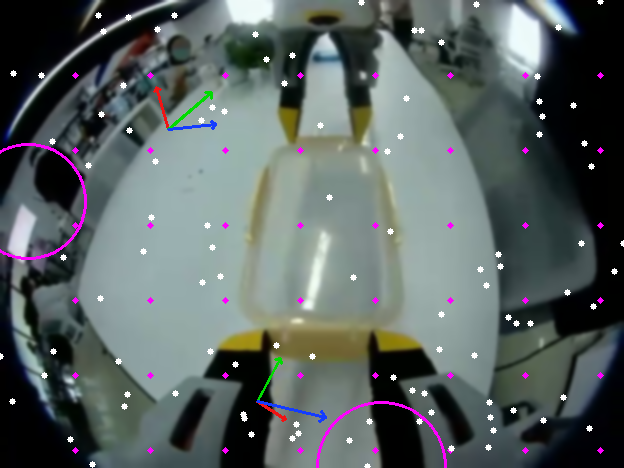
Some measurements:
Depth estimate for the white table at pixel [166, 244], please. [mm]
342
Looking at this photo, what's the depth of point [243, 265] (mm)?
293
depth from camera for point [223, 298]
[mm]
275
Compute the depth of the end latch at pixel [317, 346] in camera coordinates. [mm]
107
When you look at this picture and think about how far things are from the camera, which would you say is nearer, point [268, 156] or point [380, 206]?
point [380, 206]
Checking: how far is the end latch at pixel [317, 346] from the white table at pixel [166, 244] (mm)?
393
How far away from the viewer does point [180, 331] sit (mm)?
258
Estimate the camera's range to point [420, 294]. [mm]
235
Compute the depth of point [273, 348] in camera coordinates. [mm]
107
